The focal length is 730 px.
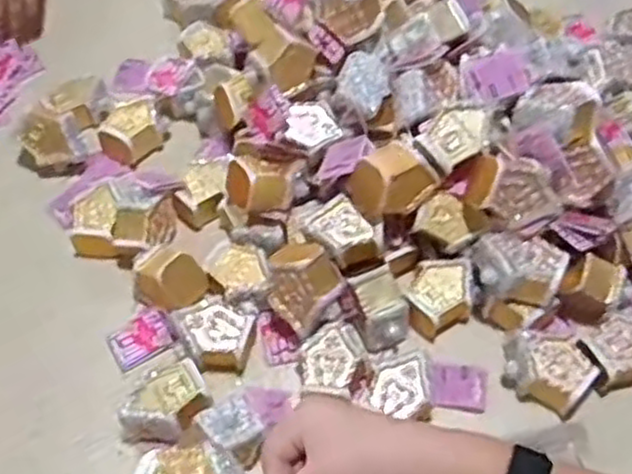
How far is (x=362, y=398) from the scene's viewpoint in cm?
68.9

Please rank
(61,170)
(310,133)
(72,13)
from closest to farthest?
(310,133)
(61,170)
(72,13)

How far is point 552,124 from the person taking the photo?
726 millimetres

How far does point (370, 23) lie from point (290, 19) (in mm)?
95

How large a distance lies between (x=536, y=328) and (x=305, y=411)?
0.35 metres

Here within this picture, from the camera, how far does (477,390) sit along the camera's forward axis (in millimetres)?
727

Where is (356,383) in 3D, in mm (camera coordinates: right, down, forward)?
(39, 143, 708)

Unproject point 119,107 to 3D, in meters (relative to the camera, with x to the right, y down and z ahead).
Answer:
(-0.244, -0.160, 0.898)

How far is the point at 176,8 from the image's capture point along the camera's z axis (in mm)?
1013

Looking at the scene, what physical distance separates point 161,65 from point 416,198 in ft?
1.30

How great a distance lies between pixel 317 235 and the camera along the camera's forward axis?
2.385 ft

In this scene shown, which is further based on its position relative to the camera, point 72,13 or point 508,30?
point 72,13

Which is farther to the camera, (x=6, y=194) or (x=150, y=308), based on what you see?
(x=6, y=194)

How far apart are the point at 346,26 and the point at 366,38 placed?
26mm

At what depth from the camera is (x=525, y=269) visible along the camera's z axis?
69.4cm

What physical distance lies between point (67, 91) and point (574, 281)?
637 millimetres

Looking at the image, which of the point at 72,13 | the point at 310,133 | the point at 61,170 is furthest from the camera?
the point at 72,13

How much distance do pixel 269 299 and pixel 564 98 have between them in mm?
359

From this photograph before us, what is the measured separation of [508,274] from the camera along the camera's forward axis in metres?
0.70

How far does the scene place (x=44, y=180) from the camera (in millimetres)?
893

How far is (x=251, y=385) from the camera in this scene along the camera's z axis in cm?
73.2

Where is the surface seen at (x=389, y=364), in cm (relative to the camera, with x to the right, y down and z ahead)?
(7.1, 12.3, 70.4)
